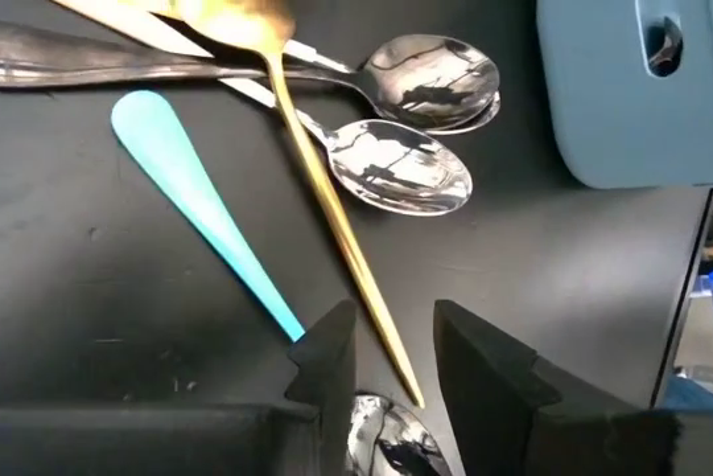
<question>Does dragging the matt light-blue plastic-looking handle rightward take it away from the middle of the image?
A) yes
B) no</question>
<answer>B</answer>
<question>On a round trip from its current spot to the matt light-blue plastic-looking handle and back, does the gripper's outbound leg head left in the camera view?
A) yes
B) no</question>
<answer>A</answer>
